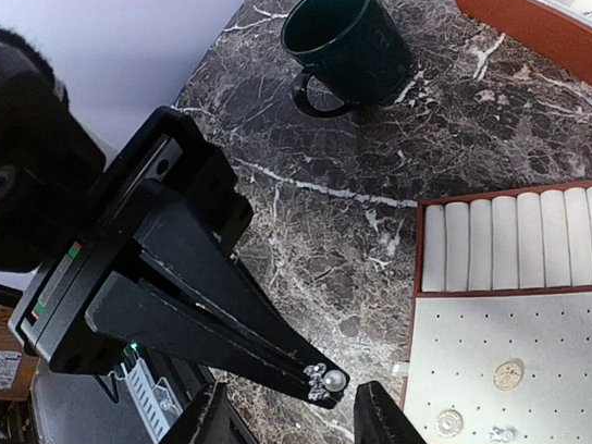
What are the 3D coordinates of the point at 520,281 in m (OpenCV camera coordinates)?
(0.124, 0.034, 0.180)

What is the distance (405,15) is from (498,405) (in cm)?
34.6

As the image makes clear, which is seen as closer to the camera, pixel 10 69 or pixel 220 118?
pixel 10 69

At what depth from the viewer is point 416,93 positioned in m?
0.29

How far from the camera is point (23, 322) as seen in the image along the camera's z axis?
97 mm

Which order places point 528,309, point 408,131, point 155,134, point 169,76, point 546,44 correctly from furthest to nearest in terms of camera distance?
1. point 169,76
2. point 408,131
3. point 546,44
4. point 528,309
5. point 155,134

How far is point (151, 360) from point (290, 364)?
354 millimetres

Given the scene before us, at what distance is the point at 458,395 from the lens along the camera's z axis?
7.01 inches

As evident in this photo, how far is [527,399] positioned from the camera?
154 mm

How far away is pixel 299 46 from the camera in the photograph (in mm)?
298

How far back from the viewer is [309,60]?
10.47 inches

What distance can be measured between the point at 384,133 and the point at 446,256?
128mm

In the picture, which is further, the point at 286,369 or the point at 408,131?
the point at 408,131

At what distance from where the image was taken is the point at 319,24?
30.6 cm

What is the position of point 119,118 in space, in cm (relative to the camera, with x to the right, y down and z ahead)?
(-31.3, -18.2, 59.2)

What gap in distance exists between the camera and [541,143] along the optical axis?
0.21m

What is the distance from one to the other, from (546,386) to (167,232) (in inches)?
7.55
